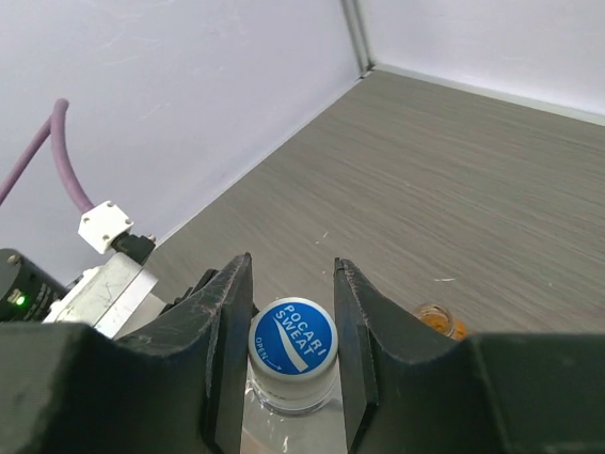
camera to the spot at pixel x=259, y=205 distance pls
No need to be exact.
The camera is 71 cm from the spot at pixel x=259, y=205.
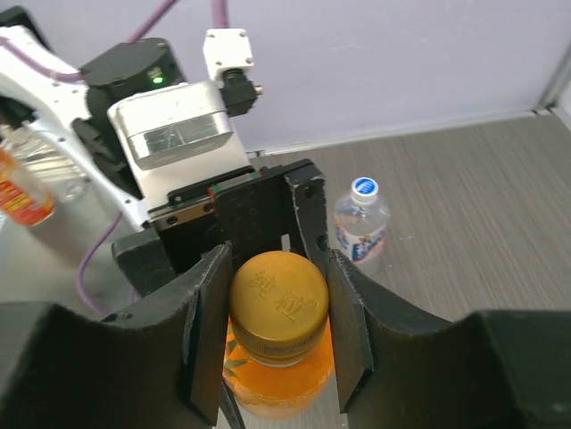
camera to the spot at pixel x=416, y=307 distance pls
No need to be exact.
The camera is 8 cm from the spot at pixel x=416, y=307.
